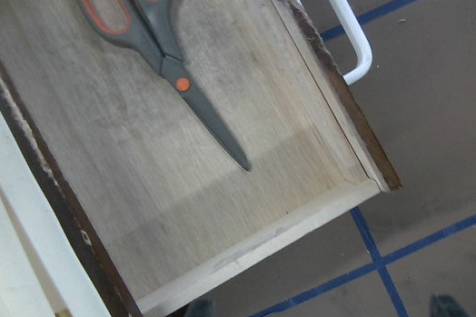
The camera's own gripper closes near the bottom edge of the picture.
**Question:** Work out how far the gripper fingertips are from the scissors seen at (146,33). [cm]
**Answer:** 24.0

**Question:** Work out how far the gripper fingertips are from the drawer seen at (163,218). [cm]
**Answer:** 19.5

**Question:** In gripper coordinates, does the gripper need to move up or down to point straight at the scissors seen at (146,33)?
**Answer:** up

